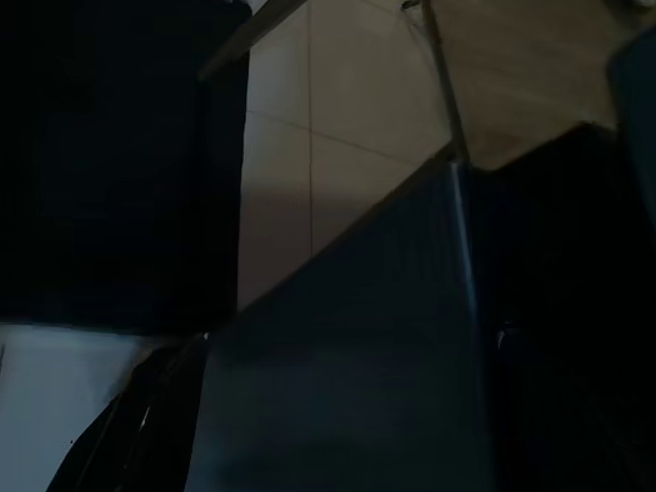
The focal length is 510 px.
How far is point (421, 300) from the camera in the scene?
151mm

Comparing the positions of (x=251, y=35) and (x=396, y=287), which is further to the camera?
(x=251, y=35)

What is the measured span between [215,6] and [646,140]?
1125 mm

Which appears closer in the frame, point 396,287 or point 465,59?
point 396,287

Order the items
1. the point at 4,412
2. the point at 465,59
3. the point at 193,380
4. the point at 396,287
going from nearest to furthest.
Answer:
the point at 193,380, the point at 396,287, the point at 465,59, the point at 4,412

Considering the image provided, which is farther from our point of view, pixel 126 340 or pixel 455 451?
pixel 126 340

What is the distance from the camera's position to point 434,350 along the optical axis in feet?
0.46

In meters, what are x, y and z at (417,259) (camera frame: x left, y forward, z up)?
(-0.028, 0.158, -0.004)

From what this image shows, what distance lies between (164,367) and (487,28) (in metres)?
0.45

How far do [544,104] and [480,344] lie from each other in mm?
398

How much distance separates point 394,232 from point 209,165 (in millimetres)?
819

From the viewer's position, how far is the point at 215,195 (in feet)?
3.07

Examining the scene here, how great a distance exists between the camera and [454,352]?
0.13 m

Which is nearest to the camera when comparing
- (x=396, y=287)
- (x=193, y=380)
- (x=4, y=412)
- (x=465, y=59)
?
(x=193, y=380)

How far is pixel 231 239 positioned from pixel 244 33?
1.154ft

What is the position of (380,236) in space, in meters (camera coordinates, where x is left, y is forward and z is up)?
(-0.018, 0.179, 0.003)

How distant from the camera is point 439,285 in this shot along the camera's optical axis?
14.5 cm

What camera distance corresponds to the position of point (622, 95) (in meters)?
0.10

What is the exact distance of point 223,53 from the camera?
0.92m

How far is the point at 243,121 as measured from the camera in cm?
101.9

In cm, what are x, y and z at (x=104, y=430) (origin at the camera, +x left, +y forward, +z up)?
(3.5, 7.7, -2.9)

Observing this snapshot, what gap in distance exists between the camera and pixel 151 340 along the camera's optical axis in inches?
33.88

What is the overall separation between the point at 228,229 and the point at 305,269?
2.387ft
